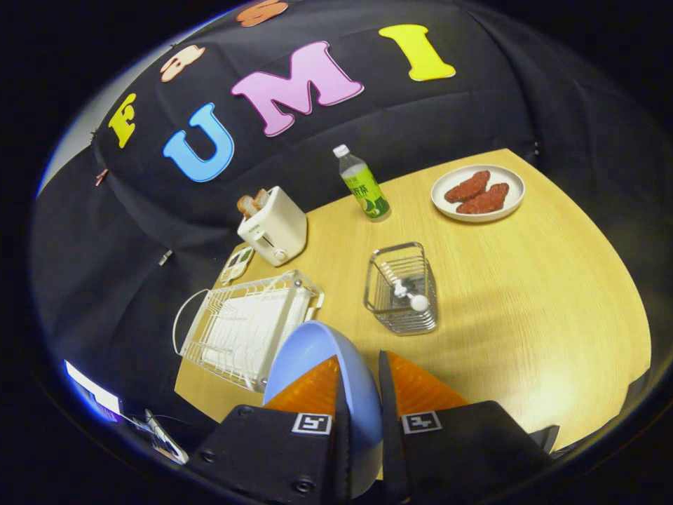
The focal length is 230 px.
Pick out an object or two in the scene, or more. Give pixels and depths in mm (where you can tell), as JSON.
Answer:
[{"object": "wooden table", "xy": [543, 294], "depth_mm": 201}, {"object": "white wire dish rack", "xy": [242, 326]}, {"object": "small wire basket", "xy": [402, 289]}, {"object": "light blue plate", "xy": [312, 351]}, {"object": "green-labelled bottle", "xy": [364, 184], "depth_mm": 465}, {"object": "white toaster", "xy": [273, 224], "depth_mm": 552}]

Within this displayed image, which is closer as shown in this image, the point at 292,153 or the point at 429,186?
the point at 429,186

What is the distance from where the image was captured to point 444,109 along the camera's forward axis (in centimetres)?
52.0

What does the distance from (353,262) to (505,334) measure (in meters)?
0.338

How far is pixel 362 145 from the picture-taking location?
0.654 meters

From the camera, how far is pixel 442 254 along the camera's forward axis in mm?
362

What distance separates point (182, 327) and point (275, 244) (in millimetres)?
884

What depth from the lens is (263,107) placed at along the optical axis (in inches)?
22.39

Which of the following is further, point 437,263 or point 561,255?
point 437,263

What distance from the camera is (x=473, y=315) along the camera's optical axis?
0.827 feet

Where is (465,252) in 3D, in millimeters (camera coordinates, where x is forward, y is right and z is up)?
(337, 211, 3)

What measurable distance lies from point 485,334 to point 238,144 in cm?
88.5

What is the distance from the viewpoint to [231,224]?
0.929 m

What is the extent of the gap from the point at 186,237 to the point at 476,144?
1.335 m

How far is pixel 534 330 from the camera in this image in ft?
0.590

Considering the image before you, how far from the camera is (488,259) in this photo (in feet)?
0.984

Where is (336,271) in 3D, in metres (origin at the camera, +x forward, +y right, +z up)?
(0.497, -0.001, -0.046)

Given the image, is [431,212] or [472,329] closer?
[472,329]
